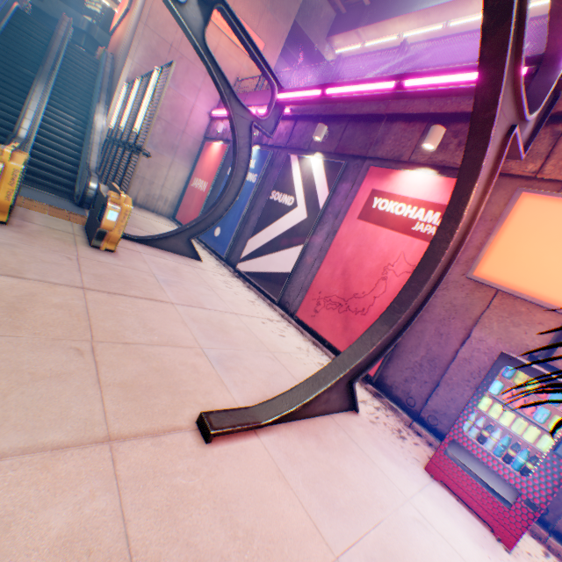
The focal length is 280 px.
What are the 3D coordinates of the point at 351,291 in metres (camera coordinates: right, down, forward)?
(1.67, 0.24, 6.64)

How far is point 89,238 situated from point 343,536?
751 cm

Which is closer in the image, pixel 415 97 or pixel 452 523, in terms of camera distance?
pixel 452 523

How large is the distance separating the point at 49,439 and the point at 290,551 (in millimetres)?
2060

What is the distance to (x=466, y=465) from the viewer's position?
378 cm

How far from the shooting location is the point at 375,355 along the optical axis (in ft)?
14.5

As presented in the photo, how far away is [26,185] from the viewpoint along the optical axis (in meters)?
8.76

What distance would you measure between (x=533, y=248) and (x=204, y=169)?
44.2 feet

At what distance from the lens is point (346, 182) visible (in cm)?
764

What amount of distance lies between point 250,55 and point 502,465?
35.1 feet

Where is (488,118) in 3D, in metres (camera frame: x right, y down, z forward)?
(2.56, -2.01, 3.46)

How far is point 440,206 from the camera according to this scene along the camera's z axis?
18.5 ft

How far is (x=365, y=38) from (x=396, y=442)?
20098 millimetres

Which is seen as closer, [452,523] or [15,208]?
[452,523]

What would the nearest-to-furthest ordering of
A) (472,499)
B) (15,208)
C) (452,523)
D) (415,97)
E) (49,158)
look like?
(452,523)
(472,499)
(415,97)
(15,208)
(49,158)

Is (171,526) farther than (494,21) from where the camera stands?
No

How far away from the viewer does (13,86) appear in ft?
36.0

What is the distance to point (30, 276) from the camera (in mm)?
4145

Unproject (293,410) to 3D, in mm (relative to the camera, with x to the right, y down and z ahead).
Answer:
(159, 1620, 3516)

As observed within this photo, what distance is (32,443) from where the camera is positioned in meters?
2.09

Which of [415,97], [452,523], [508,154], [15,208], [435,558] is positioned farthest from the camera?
[15,208]

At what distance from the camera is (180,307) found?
5.49 m

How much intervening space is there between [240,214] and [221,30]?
10193 millimetres
